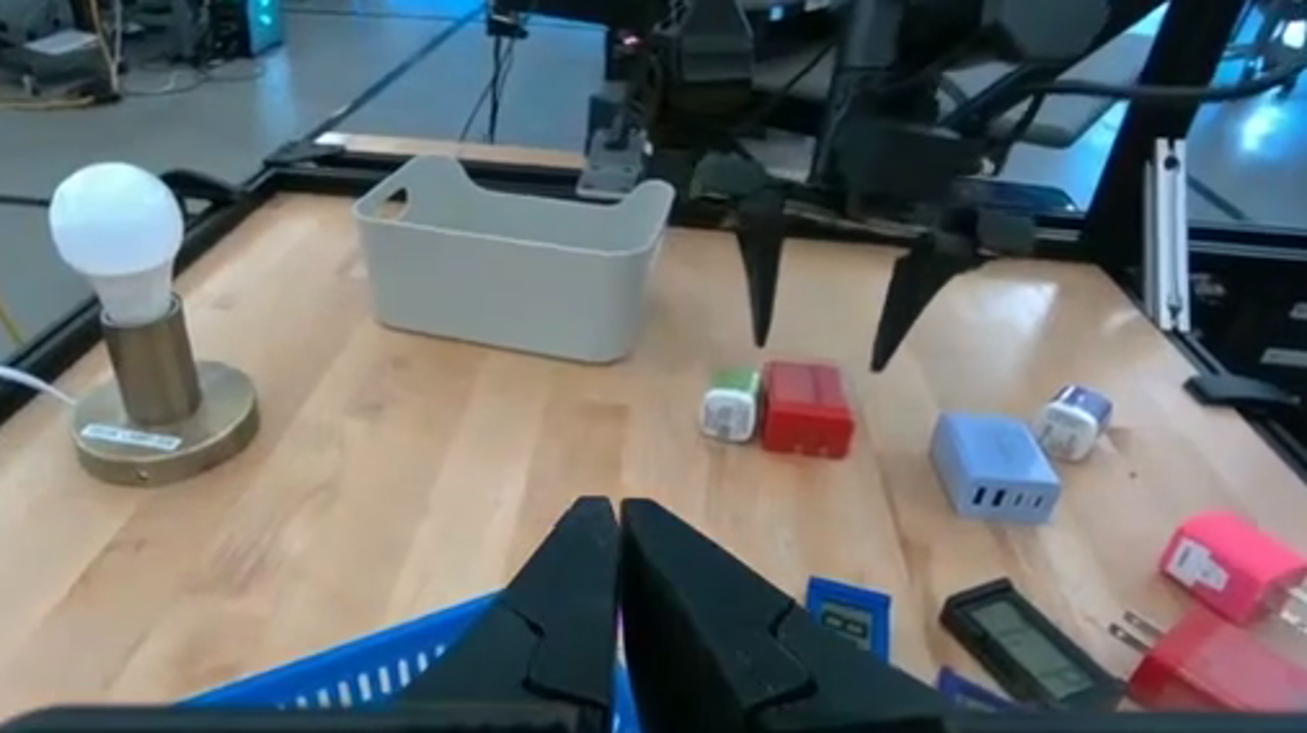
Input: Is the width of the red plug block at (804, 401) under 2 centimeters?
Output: no
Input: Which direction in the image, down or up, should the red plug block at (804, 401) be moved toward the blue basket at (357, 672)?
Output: down
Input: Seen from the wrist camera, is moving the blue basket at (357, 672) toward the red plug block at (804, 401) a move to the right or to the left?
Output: right
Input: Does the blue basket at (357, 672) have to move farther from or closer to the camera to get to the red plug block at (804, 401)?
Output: farther
